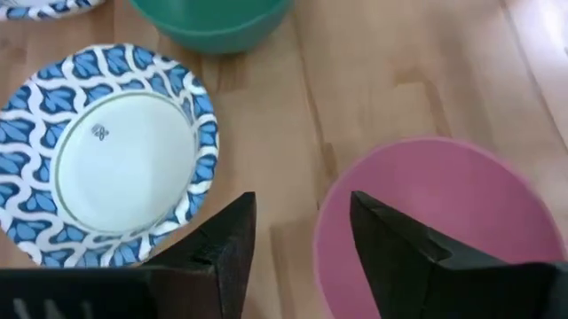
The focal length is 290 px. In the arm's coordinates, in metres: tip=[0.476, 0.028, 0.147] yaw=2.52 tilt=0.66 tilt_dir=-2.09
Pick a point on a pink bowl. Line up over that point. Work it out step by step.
Pink bowl: pixel (445, 221)
Where the gripper would land: (309, 231)
Error right in the picture ≈ 0.108 m
Error up in the picture ≈ 0.007 m
Picture right, in the arm's axes = (cos(yaw), sin(yaw)) = (cos(2.52), sin(2.52)) = (-0.813, 0.582)
Picture up, in the arm's axes = (-sin(yaw), cos(yaw)) = (-0.582, -0.813)
Move = error right * picture right + error up * picture up = 0.108 * (-0.813, 0.582) + 0.007 * (-0.582, -0.813) = (-0.092, 0.057) m
New position = tip + move = (0.476, 0.028) + (-0.092, 0.057) = (0.384, 0.085) m
Distance to move = sqrt((-0.092)^2 + 0.057^2) = 0.108 m
Already lined up (within 0.02 m)? 0.108 >= 0.02, so no
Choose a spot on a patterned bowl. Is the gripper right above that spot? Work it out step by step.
Patterned bowl: pixel (112, 155)
Where the gripper would land: (309, 231)
Error right in the picture ≈ -0.180 m
Error up in the picture ≈ 0.066 m
Picture right, in the arm's axes = (cos(yaw), sin(yaw)) = (cos(2.52), sin(2.52)) = (-0.813, 0.582)
Picture up, in the arm's axes = (-sin(yaw), cos(yaw)) = (-0.582, -0.813)
Move = error right * picture right + error up * picture up = -0.180 * (-0.813, 0.582) + 0.066 * (-0.582, -0.813) = (0.108, -0.158) m
New position = tip + move = (0.476, 0.028) + (0.108, -0.158) = (0.584, -0.130) m
Distance to move = sqrt(0.108^2 + (-0.158)^2) = 0.191 m
Lined up (within 0.02 m)? 0.191 >= 0.02, so no
